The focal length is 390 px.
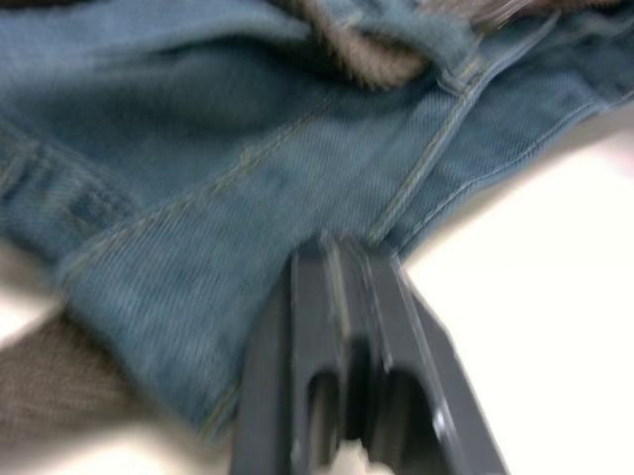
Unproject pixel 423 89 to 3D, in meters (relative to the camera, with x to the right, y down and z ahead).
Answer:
(0.032, -0.043, 0.115)

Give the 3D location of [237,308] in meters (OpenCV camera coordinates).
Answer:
(-0.016, 0.015, 0.079)

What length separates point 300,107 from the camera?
111 mm

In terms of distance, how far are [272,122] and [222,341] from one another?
0.06 metres

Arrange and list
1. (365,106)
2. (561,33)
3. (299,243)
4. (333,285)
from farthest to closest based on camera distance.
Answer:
(561,33) > (365,106) > (299,243) > (333,285)

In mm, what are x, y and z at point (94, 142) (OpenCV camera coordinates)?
(-49, -21, 86)

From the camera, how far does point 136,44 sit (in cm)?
9.0

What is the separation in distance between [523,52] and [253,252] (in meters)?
0.12

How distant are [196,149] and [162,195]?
0.01 m

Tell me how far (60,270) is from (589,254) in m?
0.14

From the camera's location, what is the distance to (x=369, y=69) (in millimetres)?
107

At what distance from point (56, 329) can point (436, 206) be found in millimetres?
91

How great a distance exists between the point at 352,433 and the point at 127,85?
0.09 m

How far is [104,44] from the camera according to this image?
0.09 metres

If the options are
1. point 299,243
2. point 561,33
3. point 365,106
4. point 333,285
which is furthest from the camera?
point 561,33

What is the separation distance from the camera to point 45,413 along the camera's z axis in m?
0.07

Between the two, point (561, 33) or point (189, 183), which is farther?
point (561, 33)

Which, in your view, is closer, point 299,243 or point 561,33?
point 299,243

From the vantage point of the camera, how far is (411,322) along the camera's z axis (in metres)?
0.06

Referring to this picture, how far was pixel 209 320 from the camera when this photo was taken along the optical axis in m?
0.08

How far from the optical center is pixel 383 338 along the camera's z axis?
59mm

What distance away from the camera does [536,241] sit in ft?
0.37

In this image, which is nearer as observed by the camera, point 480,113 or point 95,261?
point 95,261
